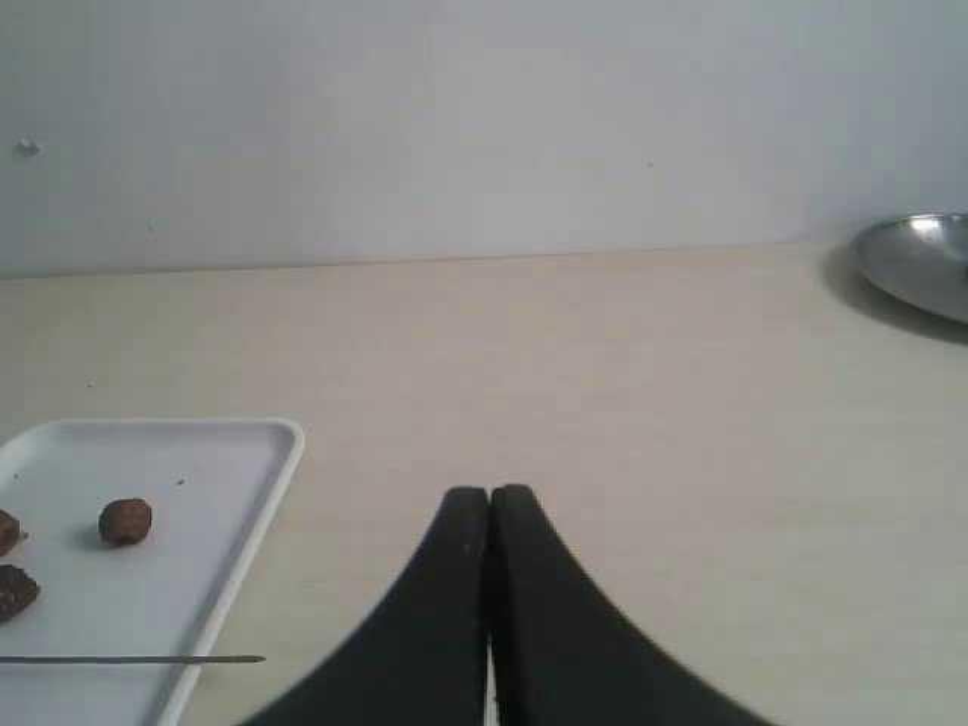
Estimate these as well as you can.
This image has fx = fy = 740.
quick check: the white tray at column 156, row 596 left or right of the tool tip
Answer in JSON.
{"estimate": "left"}
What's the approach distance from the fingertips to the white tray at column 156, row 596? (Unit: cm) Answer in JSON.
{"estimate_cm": 19.9}
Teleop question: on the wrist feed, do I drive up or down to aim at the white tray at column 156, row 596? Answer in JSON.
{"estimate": "down"}
